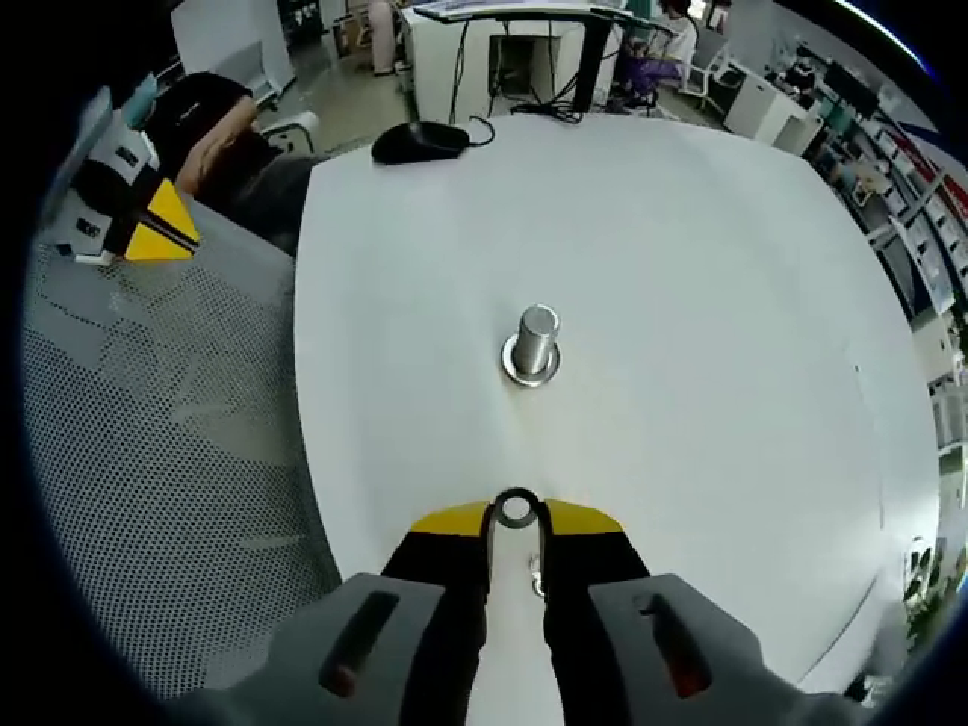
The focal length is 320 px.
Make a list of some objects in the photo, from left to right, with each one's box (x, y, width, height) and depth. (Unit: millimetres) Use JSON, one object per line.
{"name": "black computer mouse", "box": [372, 121, 98, 44], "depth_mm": 269}
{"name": "silver metal bolt", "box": [502, 304, 58, 83], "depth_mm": 166}

